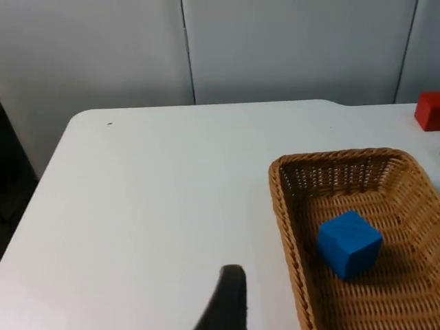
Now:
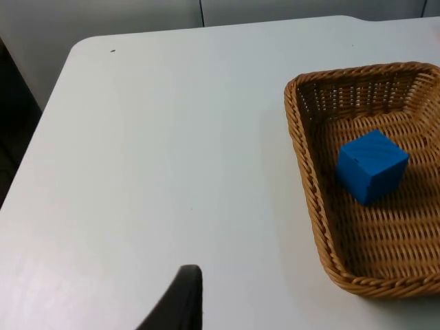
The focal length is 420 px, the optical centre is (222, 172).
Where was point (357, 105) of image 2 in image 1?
[336, 184]
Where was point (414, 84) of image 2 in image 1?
[386, 168]
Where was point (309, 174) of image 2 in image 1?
[292, 250]
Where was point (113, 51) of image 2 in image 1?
[110, 124]
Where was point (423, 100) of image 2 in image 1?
[396, 182]
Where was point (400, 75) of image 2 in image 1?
[373, 159]
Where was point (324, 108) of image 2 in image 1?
[305, 185]
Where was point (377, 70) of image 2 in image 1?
[352, 154]
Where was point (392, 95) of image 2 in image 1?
[367, 177]
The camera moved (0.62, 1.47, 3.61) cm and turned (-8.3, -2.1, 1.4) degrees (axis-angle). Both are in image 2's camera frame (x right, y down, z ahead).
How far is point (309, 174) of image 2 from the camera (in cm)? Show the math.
In image 1: (292, 250)
Lens distortion: small
Corrected for the turn = (292, 250) rotated by (8.3, 2.1, -1.4) degrees = (308, 187)
Shift in y = 187 - 174 = 13 px
Pixels from centre = 187 - 172 = 15 px
Depth = (focal length · move down - pixels from centre · move ahead) / shift = (420 · 1.47 - 15 · 3.61) / 13 = (617.4 - 54.15) / 13 = 563.25 / 13 = 43.3 cm
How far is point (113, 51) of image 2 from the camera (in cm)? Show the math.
In image 1: (110, 124)
Lens distortion: small
Corrected for the turn = (110, 124) rotated by (8.3, 2.1, -1.4) degrees = (122, 64)
Shift in y = 64 - 51 = 13 px
Pixels from centre = 64 - 172 = -108 px
Depth = (focal length · move down - pixels from centre · move ahead) / shift = (420 · 1.47 - (-108) · 3.61) / 13 = (617.4 - (-389.88)) / 13 = 1007.28 / 13 = 77.5 cm
